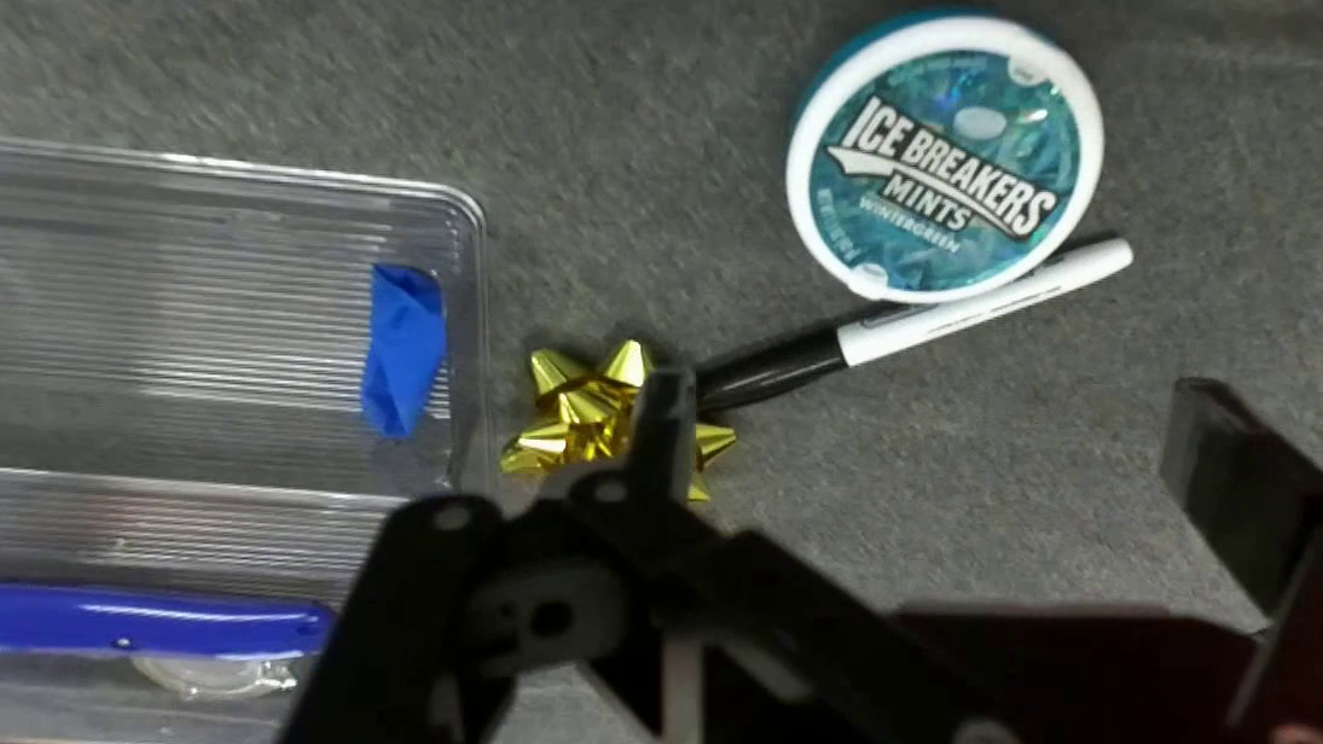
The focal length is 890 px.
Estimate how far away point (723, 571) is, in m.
0.09
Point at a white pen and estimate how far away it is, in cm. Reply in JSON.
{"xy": [749, 377], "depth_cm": 27.4}
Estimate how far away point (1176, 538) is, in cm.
33.8
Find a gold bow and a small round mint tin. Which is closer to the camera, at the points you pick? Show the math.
Gold bow: at (576, 434), depth: about 26.4 cm
Small round mint tin: at (947, 144), depth: about 21.7 cm
Compare the depths: 21.7 < 26.4
Closer to the camera: small round mint tin
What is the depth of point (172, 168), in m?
0.23
